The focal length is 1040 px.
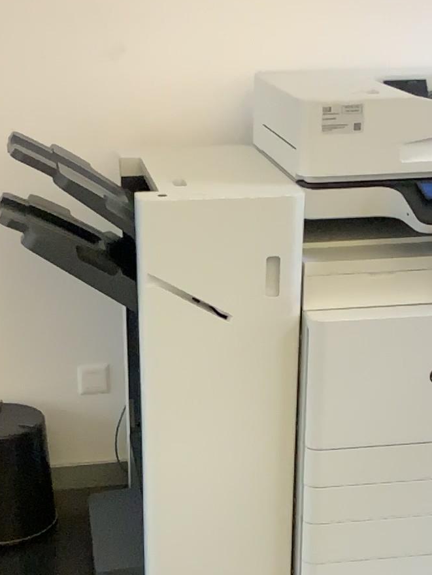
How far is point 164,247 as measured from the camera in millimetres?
2143

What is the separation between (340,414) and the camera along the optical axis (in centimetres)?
227

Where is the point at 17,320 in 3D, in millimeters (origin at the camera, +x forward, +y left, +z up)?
(2869, 546, -92)

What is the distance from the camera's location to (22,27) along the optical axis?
265cm

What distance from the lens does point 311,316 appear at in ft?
7.25

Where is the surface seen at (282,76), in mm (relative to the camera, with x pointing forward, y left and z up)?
(2455, -152, 485)

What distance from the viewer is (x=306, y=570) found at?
7.89 ft

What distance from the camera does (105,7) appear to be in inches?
105

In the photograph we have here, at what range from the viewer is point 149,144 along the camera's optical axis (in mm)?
2777

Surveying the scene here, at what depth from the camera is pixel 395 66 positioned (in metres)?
2.84

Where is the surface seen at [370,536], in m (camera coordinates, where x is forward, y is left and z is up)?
(2.39, -0.36, -0.58)

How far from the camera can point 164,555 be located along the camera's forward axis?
235 cm
